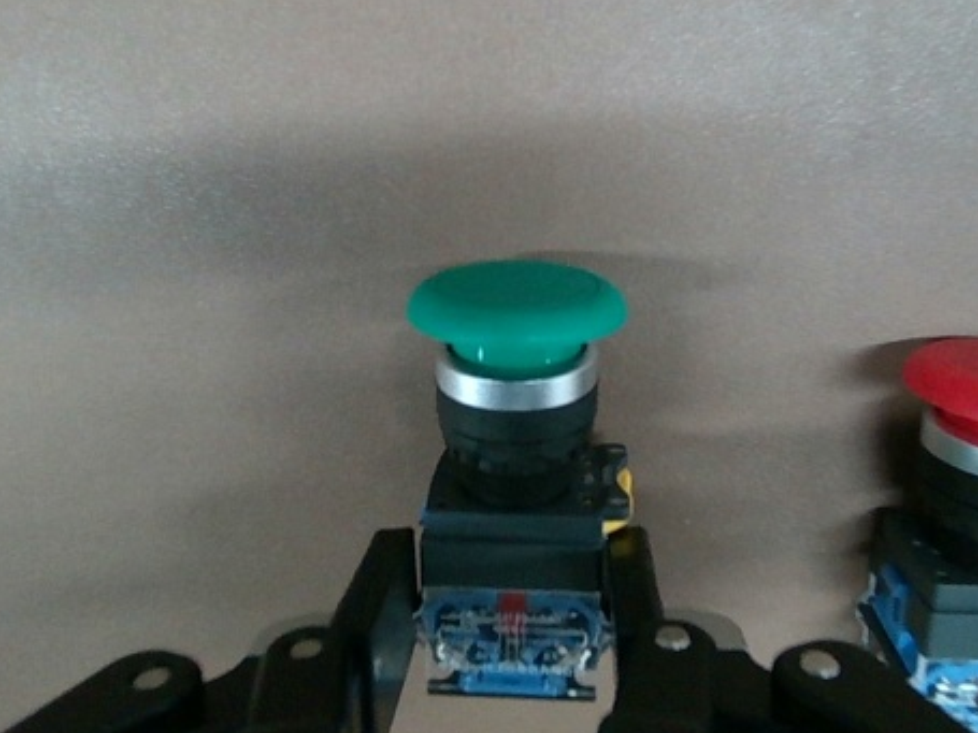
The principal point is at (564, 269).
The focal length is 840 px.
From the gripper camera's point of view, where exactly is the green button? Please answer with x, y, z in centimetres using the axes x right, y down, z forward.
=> -0.7, 0.8, 13.7
